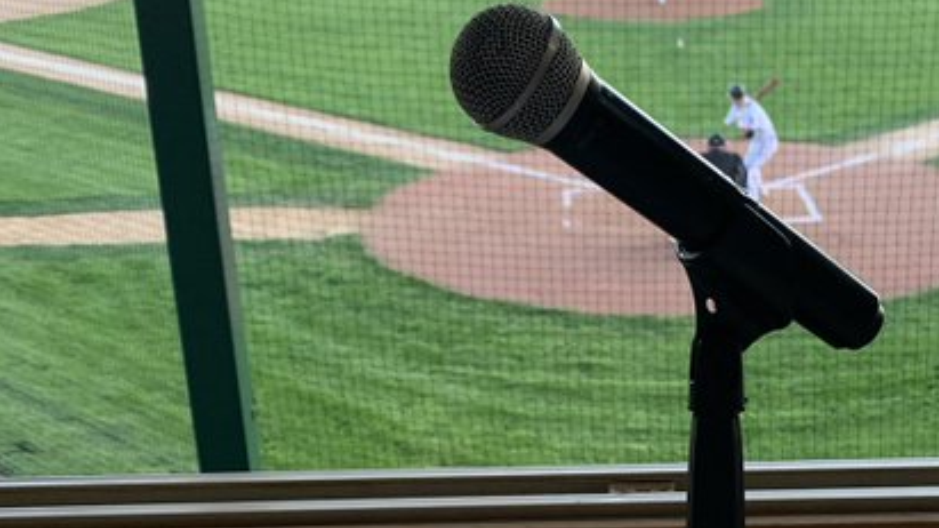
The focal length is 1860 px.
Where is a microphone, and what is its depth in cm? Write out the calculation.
Pixel: (649, 168)
Endpoints: (462, 30), (873, 332)
Size in pixels = √((873 − 462)² + (332 − 30)²) = 510 px
Real size ≈ 20.2 cm
Depth = focal length × real size ÷ size in pixels = 1860 × 20.2 ÷ 510 = 73.7 cm
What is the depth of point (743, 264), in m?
0.759
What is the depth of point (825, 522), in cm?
96.1
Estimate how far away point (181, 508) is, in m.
0.957
